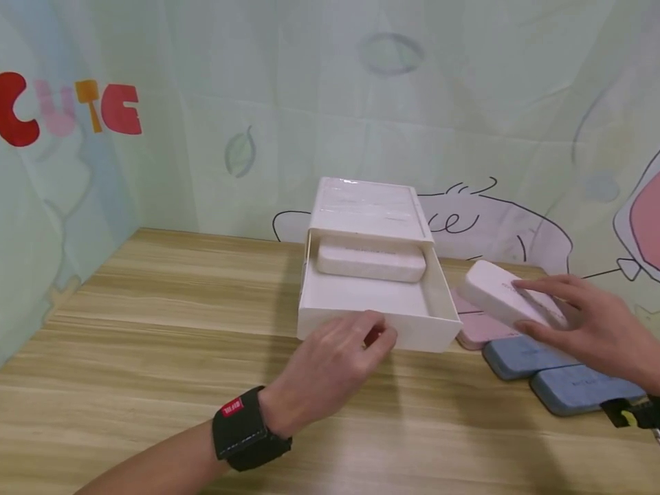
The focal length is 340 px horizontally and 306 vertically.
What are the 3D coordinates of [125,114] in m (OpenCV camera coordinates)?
(-0.390, -0.282, 0.624)

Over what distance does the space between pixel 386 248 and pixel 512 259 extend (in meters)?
0.48

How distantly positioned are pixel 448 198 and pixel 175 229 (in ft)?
2.06

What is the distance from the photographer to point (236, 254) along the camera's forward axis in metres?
0.72

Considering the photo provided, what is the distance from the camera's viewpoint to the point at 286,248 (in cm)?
75.4

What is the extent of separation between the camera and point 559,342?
364 millimetres

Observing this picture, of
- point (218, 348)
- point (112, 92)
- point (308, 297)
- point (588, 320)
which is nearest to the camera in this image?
point (588, 320)

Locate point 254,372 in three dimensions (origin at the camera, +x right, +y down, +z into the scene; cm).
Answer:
(-11.5, 21.1, 50.5)

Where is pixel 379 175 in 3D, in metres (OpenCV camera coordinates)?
(0.103, -0.166, 0.707)

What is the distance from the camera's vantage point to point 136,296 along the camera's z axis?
60.3cm

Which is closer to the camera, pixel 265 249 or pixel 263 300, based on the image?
pixel 263 300

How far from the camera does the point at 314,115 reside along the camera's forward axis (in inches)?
25.06

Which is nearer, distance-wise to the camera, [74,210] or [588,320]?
[588,320]

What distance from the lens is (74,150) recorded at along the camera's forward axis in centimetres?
53.9

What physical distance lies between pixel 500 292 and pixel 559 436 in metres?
0.26

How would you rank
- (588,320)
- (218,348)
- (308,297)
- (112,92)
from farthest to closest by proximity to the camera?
(112,92), (218,348), (308,297), (588,320)

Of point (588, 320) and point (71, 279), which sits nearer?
point (588, 320)

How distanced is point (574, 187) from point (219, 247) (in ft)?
2.46

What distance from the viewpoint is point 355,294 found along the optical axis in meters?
0.48

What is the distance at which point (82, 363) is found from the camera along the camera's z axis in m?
0.48

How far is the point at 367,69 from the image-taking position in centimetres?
59.0

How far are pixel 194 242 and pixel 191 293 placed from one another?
155 mm

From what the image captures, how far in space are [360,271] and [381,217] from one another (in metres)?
0.11
